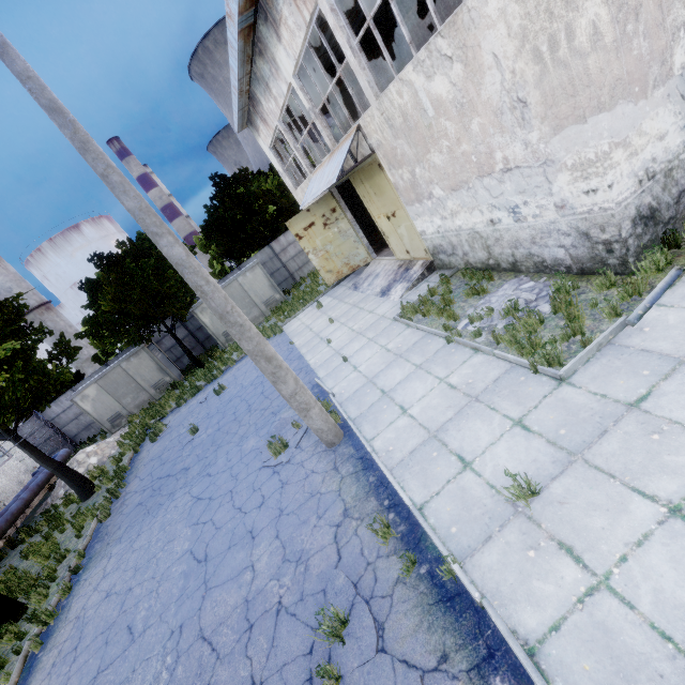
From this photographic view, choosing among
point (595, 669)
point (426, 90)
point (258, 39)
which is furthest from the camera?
point (258, 39)

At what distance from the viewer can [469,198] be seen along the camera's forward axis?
28.0 feet

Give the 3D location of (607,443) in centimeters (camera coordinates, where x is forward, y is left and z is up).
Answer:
(425, -328, -125)

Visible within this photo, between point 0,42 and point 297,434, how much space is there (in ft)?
27.5

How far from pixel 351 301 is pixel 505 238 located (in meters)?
7.83

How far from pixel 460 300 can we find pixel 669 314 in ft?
15.2

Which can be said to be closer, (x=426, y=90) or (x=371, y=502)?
(x=371, y=502)

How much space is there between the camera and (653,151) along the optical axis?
578 centimetres

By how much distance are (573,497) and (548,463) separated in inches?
20.5

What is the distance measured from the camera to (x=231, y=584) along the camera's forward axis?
235 inches

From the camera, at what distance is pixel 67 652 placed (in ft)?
23.3

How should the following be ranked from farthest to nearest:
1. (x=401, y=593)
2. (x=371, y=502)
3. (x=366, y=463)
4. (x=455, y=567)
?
(x=366, y=463), (x=371, y=502), (x=401, y=593), (x=455, y=567)

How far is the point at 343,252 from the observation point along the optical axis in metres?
17.4

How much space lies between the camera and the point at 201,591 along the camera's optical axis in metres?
6.27

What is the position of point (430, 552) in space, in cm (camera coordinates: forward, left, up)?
(443, -114, -272)

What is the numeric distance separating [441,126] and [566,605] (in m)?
8.67

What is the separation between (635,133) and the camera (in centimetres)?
558

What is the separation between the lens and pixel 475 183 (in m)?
8.04

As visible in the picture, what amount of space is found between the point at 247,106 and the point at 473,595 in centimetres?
2167

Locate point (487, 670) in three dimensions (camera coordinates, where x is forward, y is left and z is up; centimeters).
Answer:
(324, -137, -311)

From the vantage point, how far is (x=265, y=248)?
85.7 feet

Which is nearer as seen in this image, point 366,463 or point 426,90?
point 366,463

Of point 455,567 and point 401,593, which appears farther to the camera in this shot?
point 401,593
